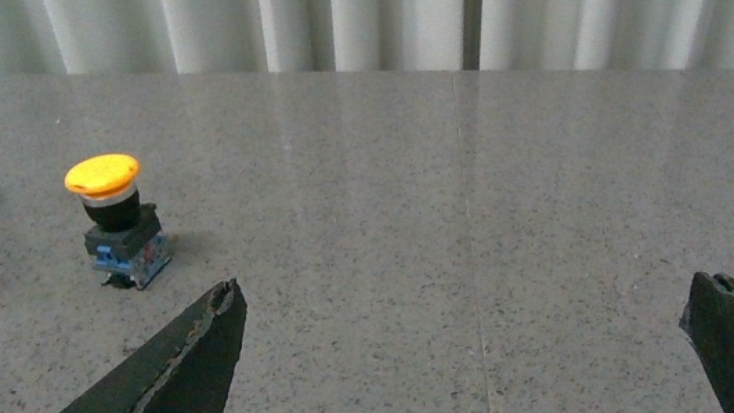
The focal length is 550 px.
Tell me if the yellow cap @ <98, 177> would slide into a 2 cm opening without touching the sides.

Nope.

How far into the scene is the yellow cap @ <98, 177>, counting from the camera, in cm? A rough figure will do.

The yellow cap @ <98, 177> sits about 31 cm away.

